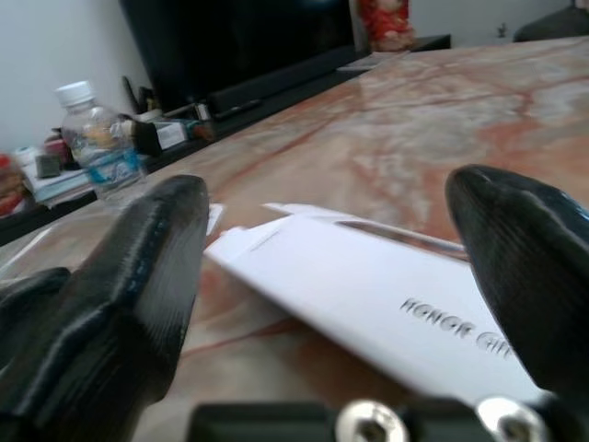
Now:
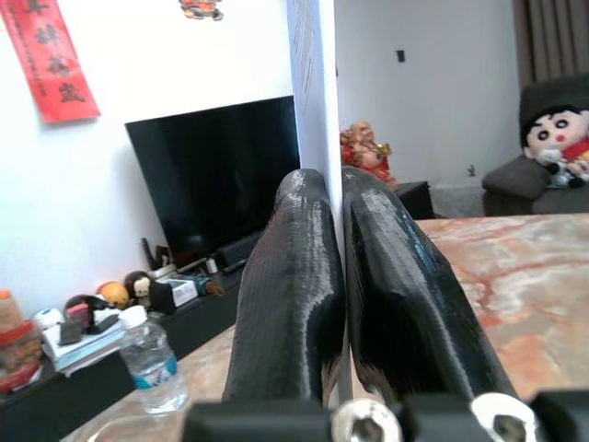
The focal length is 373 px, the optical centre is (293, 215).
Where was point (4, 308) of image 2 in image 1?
out of view
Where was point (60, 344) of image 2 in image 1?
[39, 177]
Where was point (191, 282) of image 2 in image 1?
[178, 124]
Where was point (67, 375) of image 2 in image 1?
[49, 207]
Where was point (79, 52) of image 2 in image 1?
out of view
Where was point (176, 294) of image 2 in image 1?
[161, 135]
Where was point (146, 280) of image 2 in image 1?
[129, 122]
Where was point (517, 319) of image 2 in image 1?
[565, 123]
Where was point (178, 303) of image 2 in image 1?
[164, 145]
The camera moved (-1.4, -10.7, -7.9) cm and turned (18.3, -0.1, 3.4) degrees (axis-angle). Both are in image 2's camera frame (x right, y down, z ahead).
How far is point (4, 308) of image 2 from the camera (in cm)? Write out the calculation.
Match in image 1: out of view, so can't triangulate
Estimated depth ≈ 106.0 cm
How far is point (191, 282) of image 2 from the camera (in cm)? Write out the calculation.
Match in image 1: (178, 124)
Lens distortion: small
Without the rotation = (178, 124) rotated by (-18.3, 0.1, -3.4) degrees = (180, 252)
Parallax in y = 252 - 282 = -30 px
Pixels from centre = 252 - 215 = 37 px
Depth = (focal length · move down - pixels from centre · move ahead) / parallax = (373 · (-10.7) - 37 · (-7.9)) / (-30) = (-3991.1 - (-292.3)) / (-30) = -3698.8 / (-30) = 123.3 cm
